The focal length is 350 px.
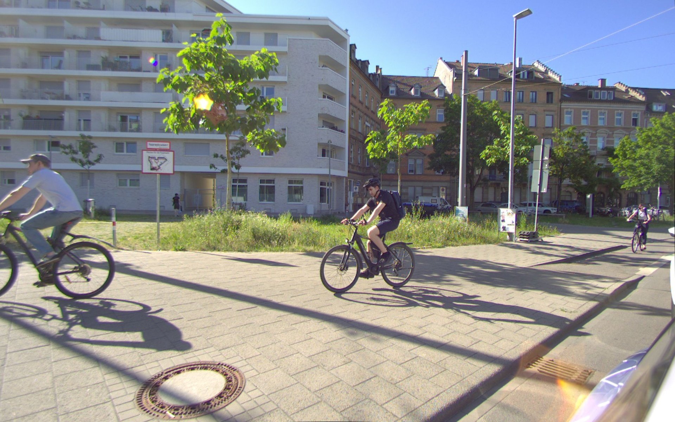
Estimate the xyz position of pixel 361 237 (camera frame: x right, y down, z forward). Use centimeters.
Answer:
(45, 46, 553)

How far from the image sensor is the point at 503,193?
50437mm

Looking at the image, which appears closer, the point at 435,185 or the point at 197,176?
the point at 197,176

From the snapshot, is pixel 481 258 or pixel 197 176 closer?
pixel 481 258

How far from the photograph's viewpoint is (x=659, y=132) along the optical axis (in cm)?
3401

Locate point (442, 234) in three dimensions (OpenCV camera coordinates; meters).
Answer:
(3.65, 0.87, 11.60)

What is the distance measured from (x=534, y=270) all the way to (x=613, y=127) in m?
58.3

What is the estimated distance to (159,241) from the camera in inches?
359

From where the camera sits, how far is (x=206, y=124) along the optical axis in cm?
960

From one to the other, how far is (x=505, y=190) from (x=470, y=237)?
148ft

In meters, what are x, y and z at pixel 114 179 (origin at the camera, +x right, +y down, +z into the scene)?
(-21.34, -2.53, 34.10)

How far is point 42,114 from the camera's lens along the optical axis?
33981 millimetres

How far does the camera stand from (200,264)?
6.69 meters

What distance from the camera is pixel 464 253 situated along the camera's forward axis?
31.3 feet

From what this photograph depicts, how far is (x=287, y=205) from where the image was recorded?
34.6 meters

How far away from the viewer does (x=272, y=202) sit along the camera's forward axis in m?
34.7

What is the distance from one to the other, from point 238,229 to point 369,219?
565 cm

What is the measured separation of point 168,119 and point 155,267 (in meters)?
5.14

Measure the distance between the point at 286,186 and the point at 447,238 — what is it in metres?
24.4

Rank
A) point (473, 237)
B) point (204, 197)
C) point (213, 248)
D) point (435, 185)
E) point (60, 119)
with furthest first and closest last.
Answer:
point (435, 185)
point (204, 197)
point (60, 119)
point (473, 237)
point (213, 248)

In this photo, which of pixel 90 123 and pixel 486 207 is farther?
pixel 486 207

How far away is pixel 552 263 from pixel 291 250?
6.73 m

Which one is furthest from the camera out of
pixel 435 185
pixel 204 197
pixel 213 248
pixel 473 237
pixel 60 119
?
pixel 435 185
